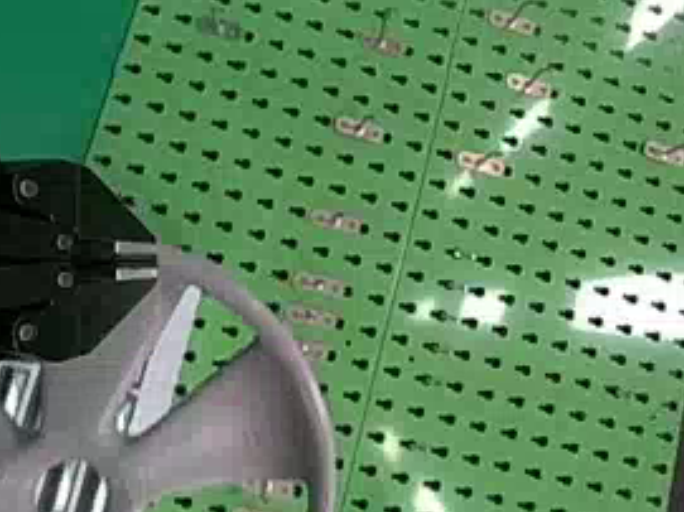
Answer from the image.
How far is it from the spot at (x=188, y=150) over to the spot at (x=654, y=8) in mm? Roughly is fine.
813

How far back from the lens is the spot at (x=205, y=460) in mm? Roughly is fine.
323

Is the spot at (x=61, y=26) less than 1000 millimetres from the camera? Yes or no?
Yes.

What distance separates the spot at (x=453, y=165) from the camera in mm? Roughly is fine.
850

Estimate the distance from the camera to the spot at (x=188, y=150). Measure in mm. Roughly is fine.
834

